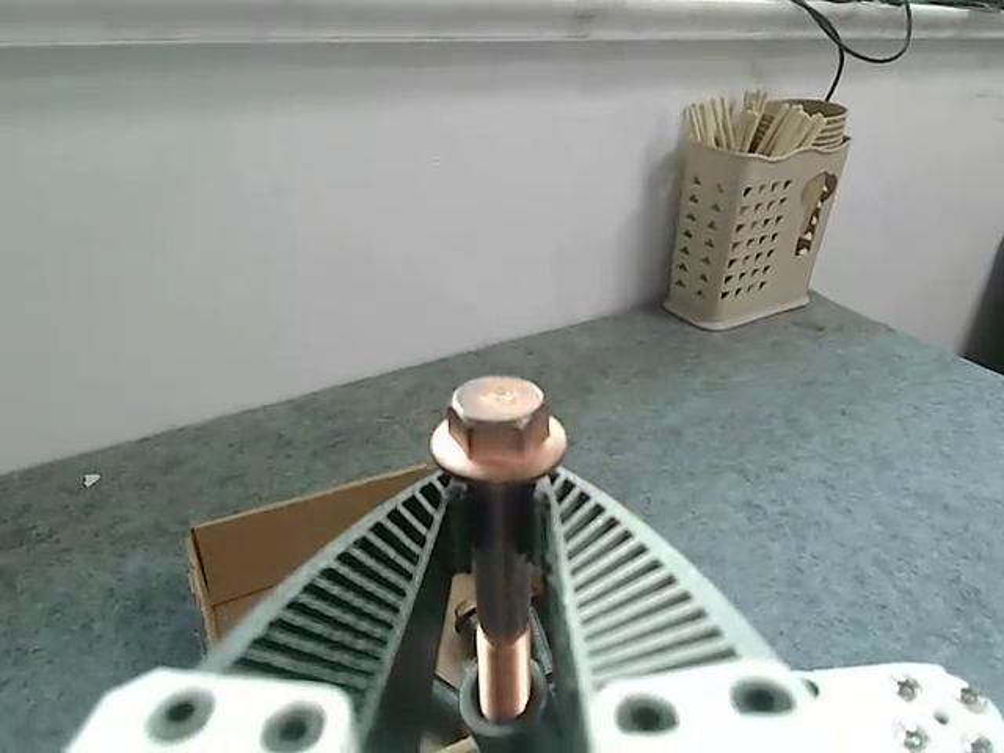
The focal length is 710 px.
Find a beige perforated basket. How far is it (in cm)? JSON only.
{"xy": [755, 212], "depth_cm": 54.8}
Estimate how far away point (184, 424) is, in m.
0.461
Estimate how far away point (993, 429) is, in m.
0.508
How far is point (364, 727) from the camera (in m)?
0.077
